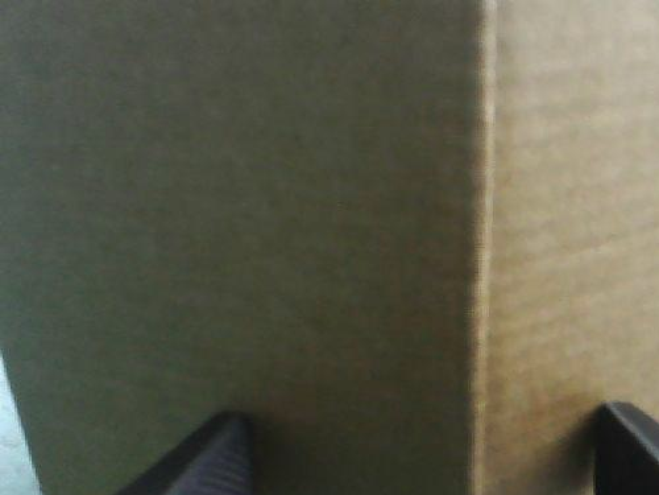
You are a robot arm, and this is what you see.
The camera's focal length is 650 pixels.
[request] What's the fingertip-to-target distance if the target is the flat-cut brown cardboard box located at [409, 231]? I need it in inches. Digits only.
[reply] 1.9
